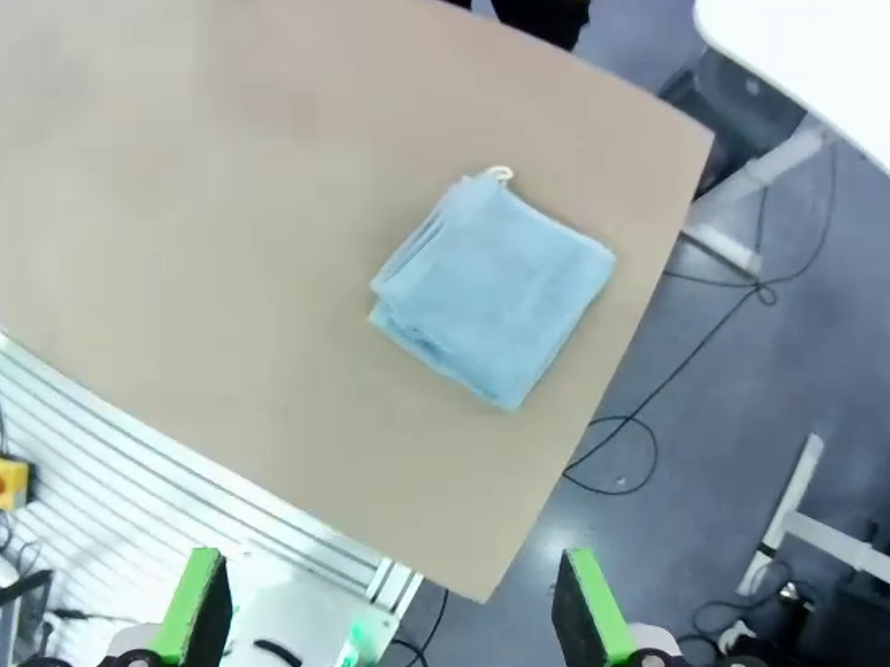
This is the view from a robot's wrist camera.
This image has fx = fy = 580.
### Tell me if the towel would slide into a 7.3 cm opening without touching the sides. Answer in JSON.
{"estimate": false}

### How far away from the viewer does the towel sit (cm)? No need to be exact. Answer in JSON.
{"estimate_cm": 54}

